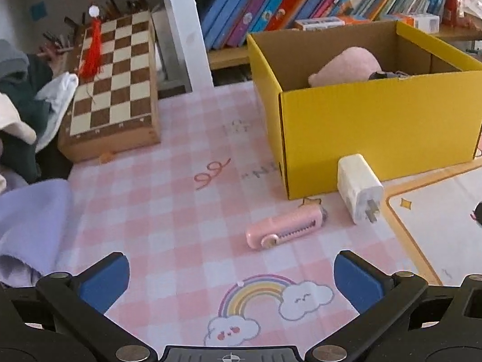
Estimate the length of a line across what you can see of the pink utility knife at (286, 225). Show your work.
Actual span ≈ 7.5 cm
Edge pixels: (246, 241), (325, 211)
Span in pixels = √((325 − 246)² + (241 − 211)²) = 85 px
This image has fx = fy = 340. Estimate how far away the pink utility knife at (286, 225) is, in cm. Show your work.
Distance from the camera = focal length × actual span / span in pixels = 340 × 7.5 / 85 = 30.0 cm
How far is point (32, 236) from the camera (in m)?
0.29
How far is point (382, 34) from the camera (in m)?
0.44
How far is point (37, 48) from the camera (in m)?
0.71
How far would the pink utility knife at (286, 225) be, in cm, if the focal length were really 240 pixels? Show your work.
Distance from the camera = focal length × actual span / span in pixels = 240 × 7.5 / 85 = 21.2 cm
